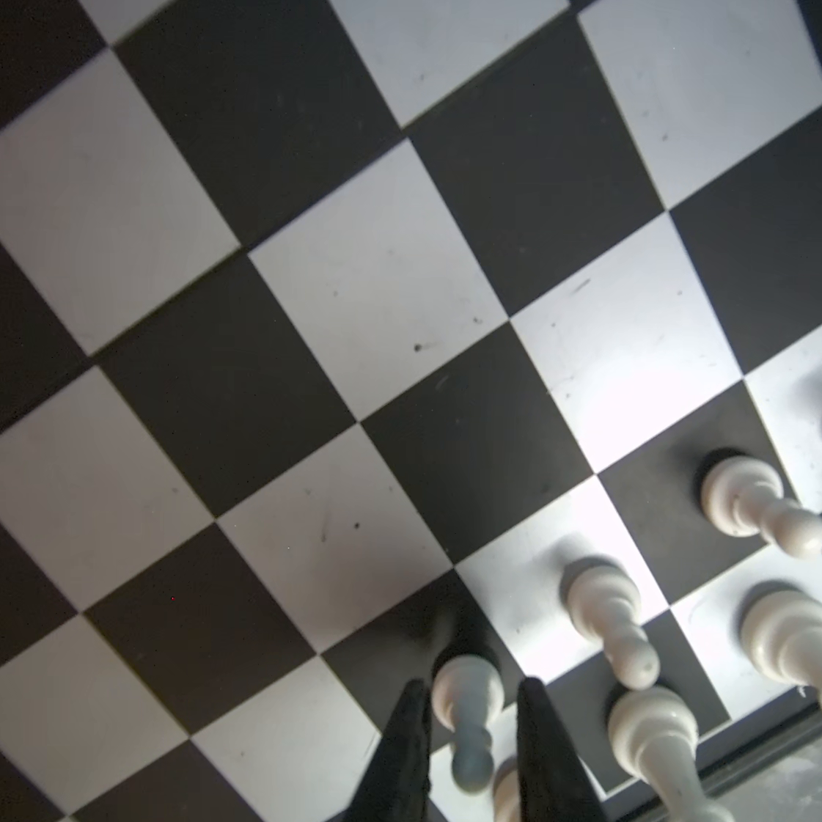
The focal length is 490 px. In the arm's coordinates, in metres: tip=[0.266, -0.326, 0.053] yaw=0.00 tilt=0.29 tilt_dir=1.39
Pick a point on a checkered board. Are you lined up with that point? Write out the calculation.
Checkered board: at (323, 300)
Where the gripper would land: (470, 670)
Gap right in the image ≈ -0.027 m
Gap up in the image ≈ 0.072 m
Image right, in the arm's axes = (cos(yaw), sin(yaw)) = (cos(0.00), sin(0.00)) = (1.000, 0.000)
Image up, in the arm's axes = (-sin(yaw), cos(yaw)) = (0.000, 1.000)
Move = gap right × image right + gap up × image up = -0.027 × (1.000, 0.000) + 0.072 × (0.000, 1.000) = (-0.027, 0.072) m
Goal = tip + move = (0.266, -0.326) + (-0.027, 0.072) = (0.239, -0.254) m
Length of the move = √((-0.027)² + 0.072²) = 0.077 m
Lined up (within 0.02 m)? 0.077 ≥ 0.02, so no
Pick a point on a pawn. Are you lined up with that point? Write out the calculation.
Pawn: at (464, 699)
Where the gripper would land: (470, 670)
Gap right in the image ≈ -0.001 m
Gap up in the image ≈ -0.005 m
Image right, in the arm's axes = (cos(yaw), sin(yaw)) = (cos(0.00), sin(0.00)) = (1.000, 0.000)
Image up, in the arm's axes = (-sin(yaw), cos(yaw)) = (0.000, 1.000)
Move = gap right × image right + gap up × image up = -0.001 × (1.000, 0.000) + (-0.005) × (0.000, 1.000) = (-0.001, -0.005) m
Goal = tip + move = (0.266, -0.326) + (-0.001, -0.005) = (0.265, -0.331) m
Length of the move = √((-0.001)² + (-0.005)²) = 0.005 m
Lined up (within 0.02 m)? 0.005 < 0.02, so yes
